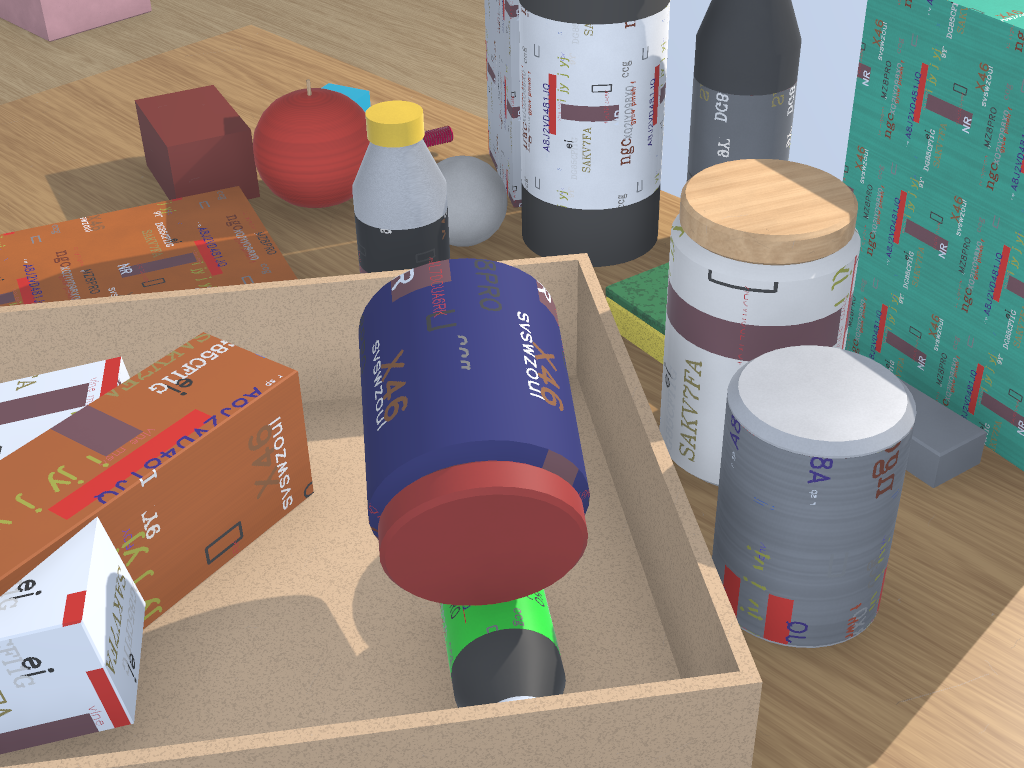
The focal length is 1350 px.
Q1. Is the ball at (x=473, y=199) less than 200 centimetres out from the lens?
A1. Yes

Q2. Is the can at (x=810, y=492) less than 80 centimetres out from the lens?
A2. Yes

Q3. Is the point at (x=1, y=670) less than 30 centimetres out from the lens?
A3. No

